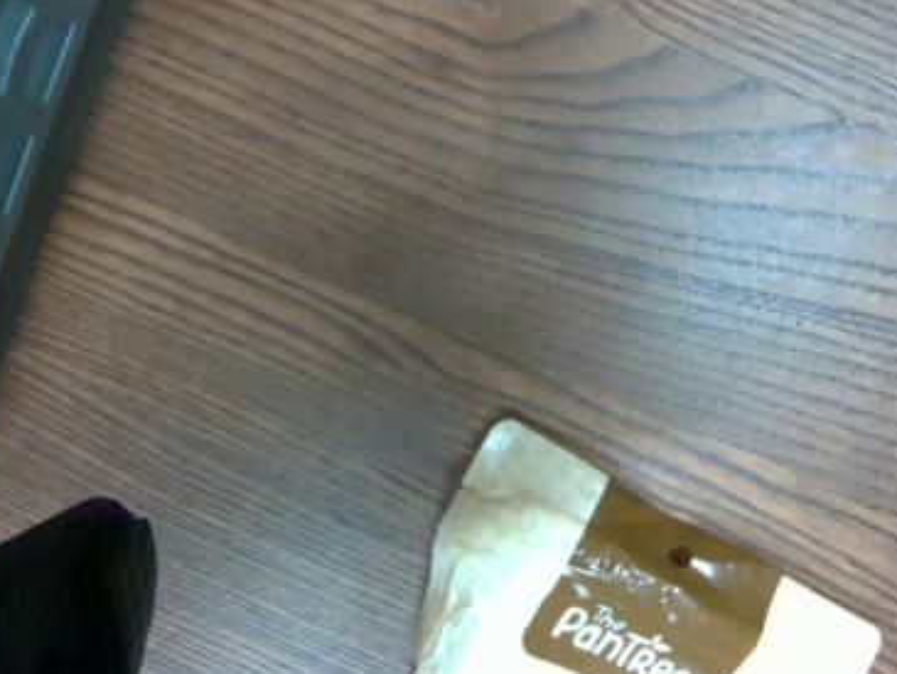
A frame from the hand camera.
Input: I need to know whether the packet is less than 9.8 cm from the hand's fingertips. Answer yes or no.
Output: no
